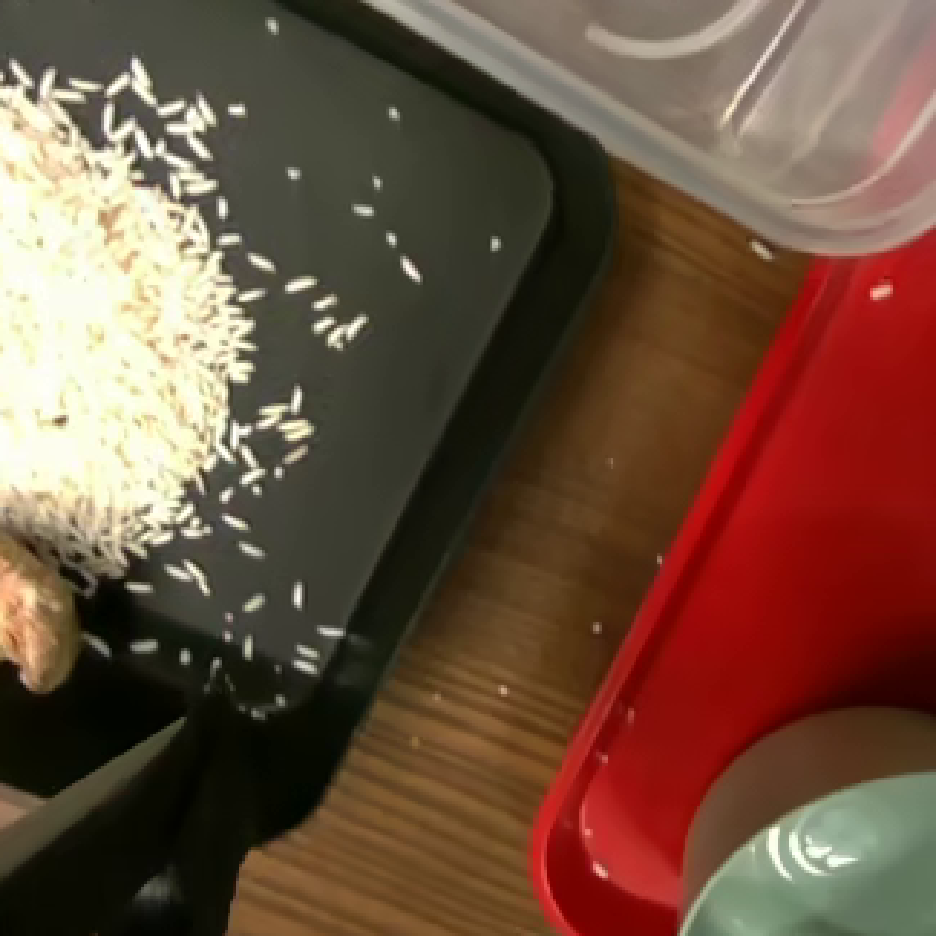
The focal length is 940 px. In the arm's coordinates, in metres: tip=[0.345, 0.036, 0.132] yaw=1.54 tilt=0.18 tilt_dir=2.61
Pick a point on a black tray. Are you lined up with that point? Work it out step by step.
Black tray: pixel (465, 228)
Going straight down, the gripper lands at: (558, 401)
Error right in the picture ≈ -0.020 m
Error up in the picture ≈ 0.042 m
Picture right, in the arm's axes = (cos(yaw), sin(yaw)) = (cos(1.54), sin(1.54)) = (0.031, 1.000)
Picture up, in the arm's axes = (-sin(yaw), cos(yaw)) = (-1.000, 0.031)
Move = error right × picture right + error up × picture up = -0.020 × (0.031, 1.000) + 0.042 × (-1.000, 0.031) = (-0.043, -0.019) m
Target = tip + move = (0.345, 0.036) + (-0.043, -0.019) = (0.302, 0.017) m
Length of the move = √((-0.043)² + (-0.019)²) = 0.047 m
Lined up (within 0.02 m)? 0.047 ≥ 0.02, so no
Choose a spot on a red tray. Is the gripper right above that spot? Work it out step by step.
Red tray: pixel (839, 577)
Going straight down, the gripper lands at: (558, 401)
Error right in the picture ≈ 0.076 m
Error up in the picture ≈ -0.050 m
Picture right, in the arm's axes = (cos(yaw), sin(yaw)) = (cos(1.54), sin(1.54)) = (0.031, 1.000)
Picture up, in the arm's axes = (-sin(yaw), cos(yaw)) = (-1.000, 0.031)
Move = error right × picture right + error up × picture up = 0.076 × (0.031, 1.000) + (-0.050) × (-1.000, 0.031) = (0.052, 0.074) m
Target = tip + move = (0.345, 0.036) + (0.052, 0.074) = (0.397, 0.110) m
Length of the move = √(0.052² + 0.074²) = 0.090 m
Lined up (within 0.02 m)? 0.090 ≥ 0.02, so no
